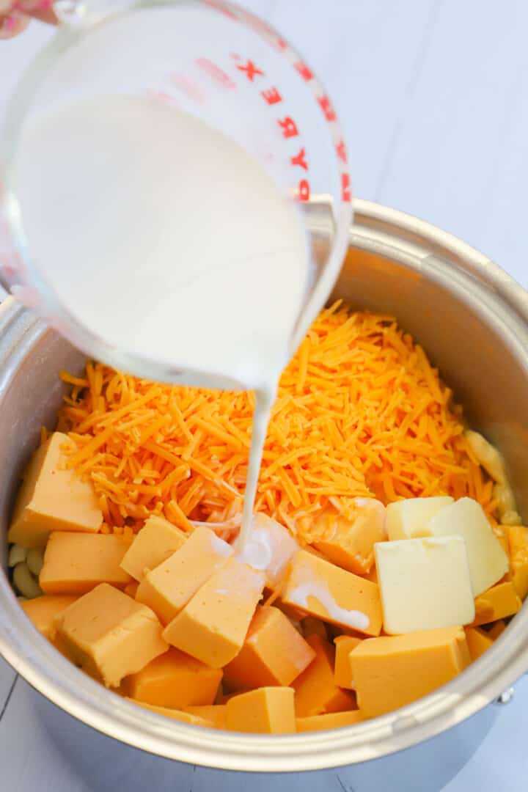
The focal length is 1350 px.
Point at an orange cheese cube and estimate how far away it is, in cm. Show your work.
Location: (405, 666)
Endpoints: (356, 687), (466, 642)
Apparent size = √((466 - 356)² + (687 - 642)²) = 119 px
True size ≈ 4.0 cm
Depth = focal length · true size / apparent size = 1350 · 4.0 / 119 = 45.4 cm
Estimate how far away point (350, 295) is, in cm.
57.4
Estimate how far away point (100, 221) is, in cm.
41.3
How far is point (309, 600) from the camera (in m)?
0.487
